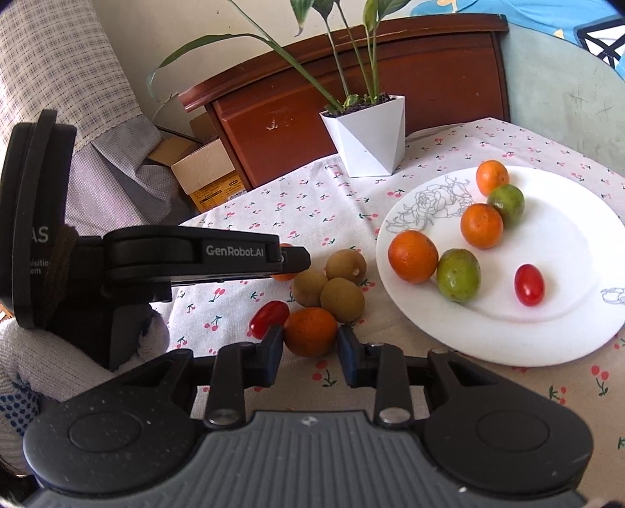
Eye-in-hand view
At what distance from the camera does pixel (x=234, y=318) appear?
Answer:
Somewhere near 8.7 inches.
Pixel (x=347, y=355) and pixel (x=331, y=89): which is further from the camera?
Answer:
Probably pixel (x=331, y=89).
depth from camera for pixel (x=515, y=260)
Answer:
About 6.3 inches from the camera.
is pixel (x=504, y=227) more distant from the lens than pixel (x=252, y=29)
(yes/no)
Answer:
No
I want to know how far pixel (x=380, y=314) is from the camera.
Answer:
7.0 inches or so.
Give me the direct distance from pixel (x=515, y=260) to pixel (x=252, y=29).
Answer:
30.2 inches
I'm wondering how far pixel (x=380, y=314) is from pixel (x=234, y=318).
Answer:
My estimate is 4.5 inches.
